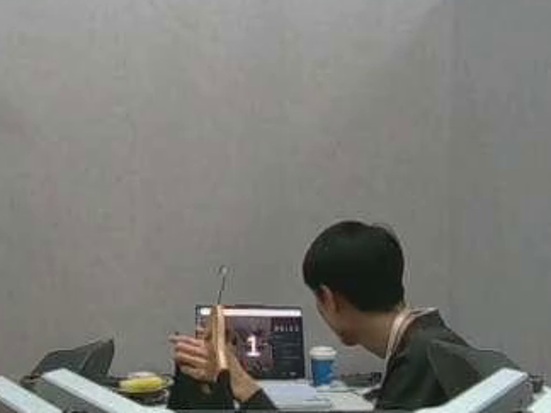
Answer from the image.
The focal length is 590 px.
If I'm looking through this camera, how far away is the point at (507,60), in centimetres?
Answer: Approximately 178.4cm.
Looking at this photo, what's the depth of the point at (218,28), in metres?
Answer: Estimated at 1.969m.
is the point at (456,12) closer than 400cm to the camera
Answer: Yes.
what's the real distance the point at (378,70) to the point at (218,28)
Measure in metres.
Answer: About 0.575m apart.
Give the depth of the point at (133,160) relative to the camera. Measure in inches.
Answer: Depth: 74.2in.
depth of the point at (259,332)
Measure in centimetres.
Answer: About 177.7cm from the camera.
